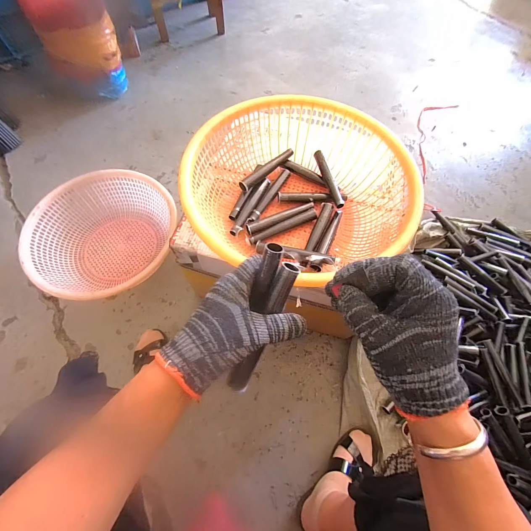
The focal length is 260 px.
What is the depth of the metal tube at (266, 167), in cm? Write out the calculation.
Opposite edges: (240, 189), (292, 150)
Actual size ≈ 13.8 cm
Size in pixels = sqrt((292 - 240)^2 + (189 - 150)^2) = 65 px
Distance from the camera = focal length * actual size / size in pixels = 260 * 13.8 / 65 = 55.2 cm
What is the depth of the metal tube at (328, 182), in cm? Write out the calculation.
Opposite edges: (316, 151), (341, 208)
Actual size ≈ 13.3 cm
Size in pixels = sqrt((341 - 316)^2 + (208 - 151)^2) = 62 px
Distance from the camera = focal length * actual size / size in pixels = 260 * 13.3 / 62 = 55.8 cm
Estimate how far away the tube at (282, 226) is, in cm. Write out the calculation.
Opposite edges: (248, 241), (316, 212)
Actual size ≈ 15.1 cm
Size in pixels = sqrt((316 - 248)^2 + (241 - 212)^2) = 74 px
Distance from the camera = focal length * actual size / size in pixels = 260 * 15.1 / 74 = 53.1 cm
